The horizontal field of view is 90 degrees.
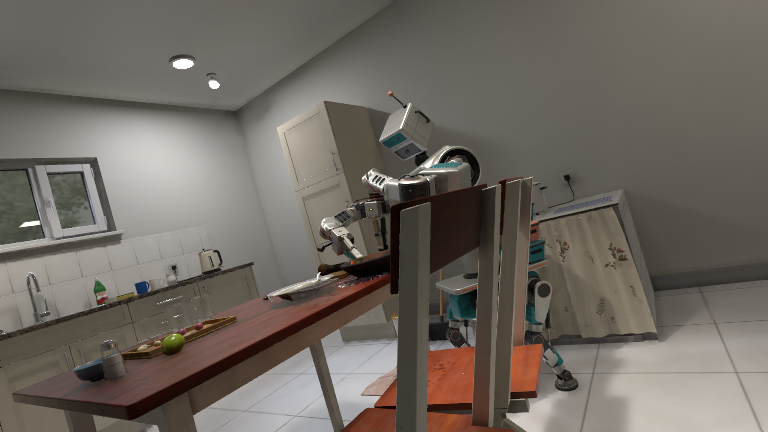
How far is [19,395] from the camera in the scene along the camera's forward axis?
1.023 meters

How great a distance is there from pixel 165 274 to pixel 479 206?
3581mm

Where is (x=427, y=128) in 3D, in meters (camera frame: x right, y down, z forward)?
(0.200, -0.402, 1.762)

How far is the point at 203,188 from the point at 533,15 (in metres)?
3.419

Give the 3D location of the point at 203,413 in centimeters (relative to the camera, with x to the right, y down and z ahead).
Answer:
(-124.6, 136.4, 264.6)

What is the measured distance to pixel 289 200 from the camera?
169.21 inches

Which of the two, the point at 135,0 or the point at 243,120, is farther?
the point at 243,120

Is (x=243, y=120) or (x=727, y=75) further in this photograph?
(x=243, y=120)

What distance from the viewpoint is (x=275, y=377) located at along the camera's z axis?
2974mm

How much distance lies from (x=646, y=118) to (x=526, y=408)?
2269 mm

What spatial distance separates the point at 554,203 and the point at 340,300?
2.211m

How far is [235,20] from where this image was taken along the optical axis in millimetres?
2896

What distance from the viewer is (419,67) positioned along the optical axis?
126.15 inches

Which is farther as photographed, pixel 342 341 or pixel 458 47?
pixel 342 341

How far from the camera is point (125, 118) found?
140.54 inches

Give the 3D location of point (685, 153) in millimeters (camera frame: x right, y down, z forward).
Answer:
(1832, -380, 2328)

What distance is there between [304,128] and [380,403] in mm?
2615

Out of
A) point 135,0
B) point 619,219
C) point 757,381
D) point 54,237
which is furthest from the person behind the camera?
point 54,237

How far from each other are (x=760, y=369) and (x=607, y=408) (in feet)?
1.908

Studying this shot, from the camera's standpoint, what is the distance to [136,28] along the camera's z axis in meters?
2.673

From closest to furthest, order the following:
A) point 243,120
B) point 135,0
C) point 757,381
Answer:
point 757,381
point 135,0
point 243,120

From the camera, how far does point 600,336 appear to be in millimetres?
1960

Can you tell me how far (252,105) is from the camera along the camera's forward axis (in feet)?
14.467
